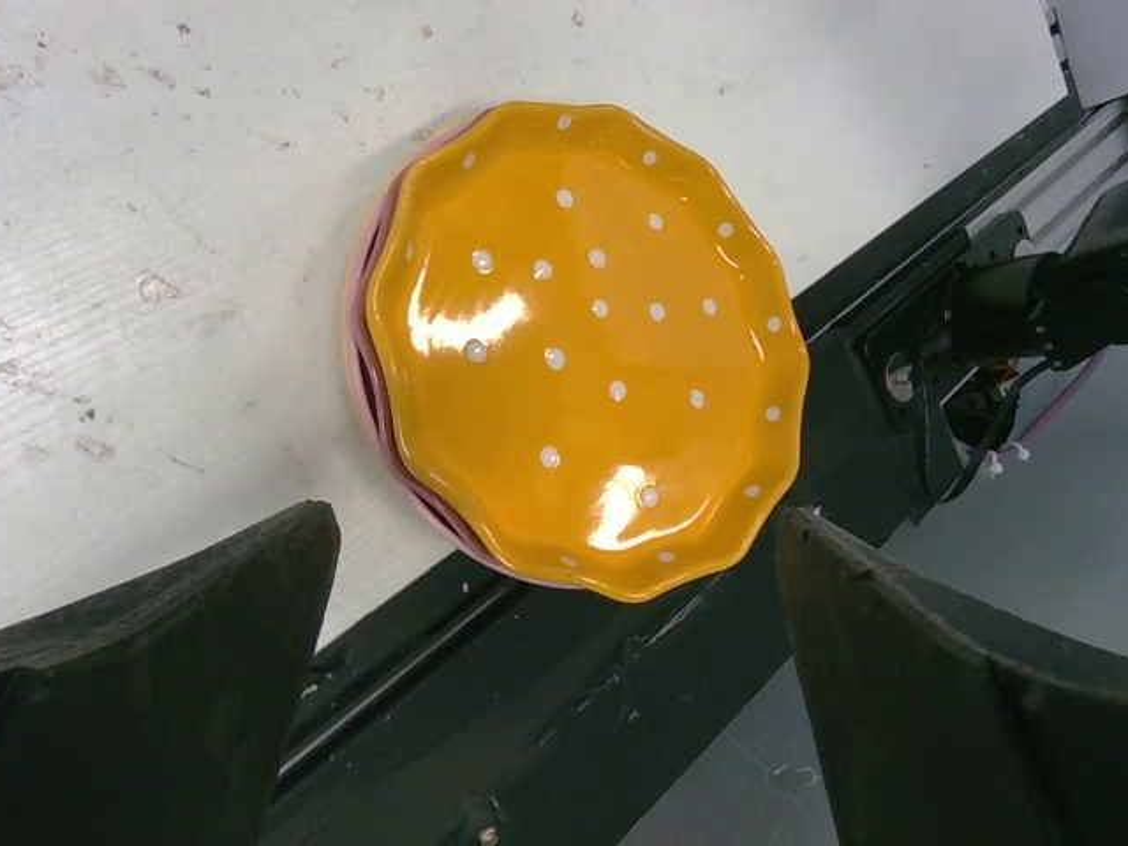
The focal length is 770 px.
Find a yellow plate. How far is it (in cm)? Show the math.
Pixel: (587, 339)
Opposite edges: (441, 151), (734, 561)
Apparent size = √((734 − 441)² + (561 − 151)²) = 504 px
Physical size ≈ 19.2 cm
Distance = focal length × physical size / apparent size = 770 × 19.2 / 504 = 29.3 cm
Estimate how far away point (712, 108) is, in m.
0.40
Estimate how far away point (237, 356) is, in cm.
28.2
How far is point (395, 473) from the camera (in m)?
0.26
